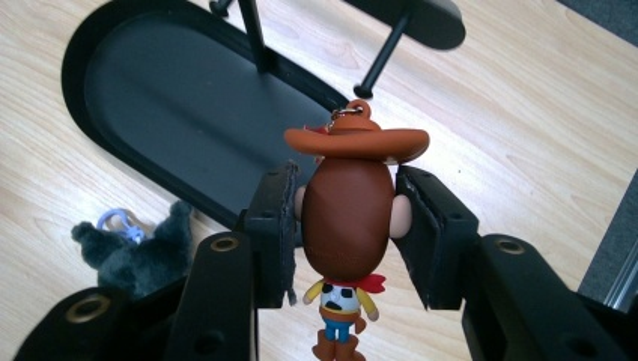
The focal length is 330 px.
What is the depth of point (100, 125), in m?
0.307
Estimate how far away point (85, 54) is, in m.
0.308
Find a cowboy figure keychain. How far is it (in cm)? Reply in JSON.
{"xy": [351, 212], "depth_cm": 8.8}
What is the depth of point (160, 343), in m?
0.062
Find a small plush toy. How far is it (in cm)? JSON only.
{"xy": [139, 266], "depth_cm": 25.4}
